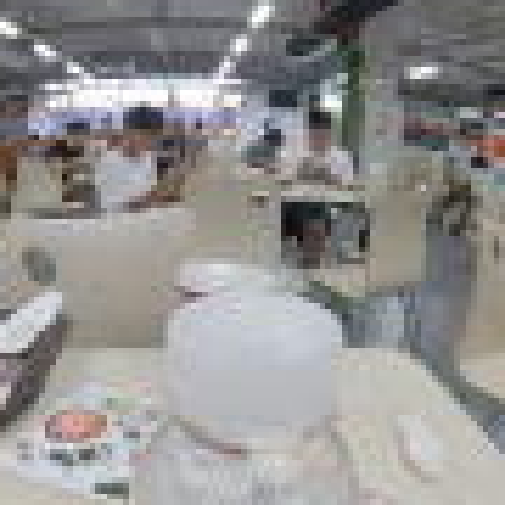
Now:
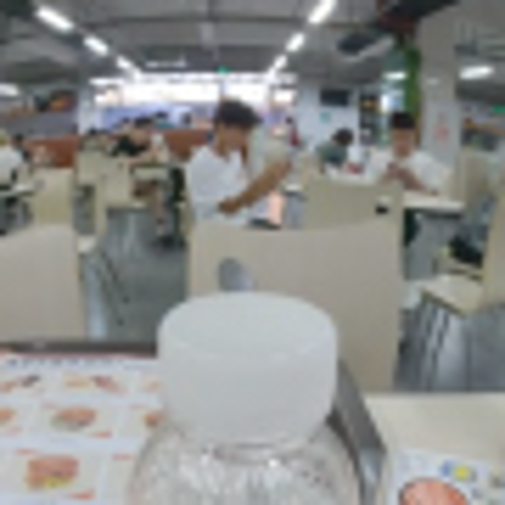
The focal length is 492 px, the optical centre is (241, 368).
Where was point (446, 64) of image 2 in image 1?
[389, 64]
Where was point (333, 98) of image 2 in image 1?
[283, 99]
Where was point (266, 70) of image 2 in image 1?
[214, 73]
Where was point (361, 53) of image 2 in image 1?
[310, 54]
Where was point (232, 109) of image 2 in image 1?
[142, 114]
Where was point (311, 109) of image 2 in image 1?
[260, 110]
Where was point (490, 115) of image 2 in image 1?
[440, 115]
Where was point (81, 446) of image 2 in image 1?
out of view
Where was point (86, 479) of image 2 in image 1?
out of view
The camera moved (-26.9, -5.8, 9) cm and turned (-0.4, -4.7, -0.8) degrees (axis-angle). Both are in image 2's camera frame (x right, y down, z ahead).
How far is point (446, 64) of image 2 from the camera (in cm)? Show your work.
Same point in image 1: (389, 64)
Lens distortion: too large to triangulate
Depth by eye ≈ 570.7 cm
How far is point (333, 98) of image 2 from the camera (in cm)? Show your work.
Same point in image 1: (283, 99)
Lens distortion: too large to triangulate
Depth by eye ≈ 715.7 cm
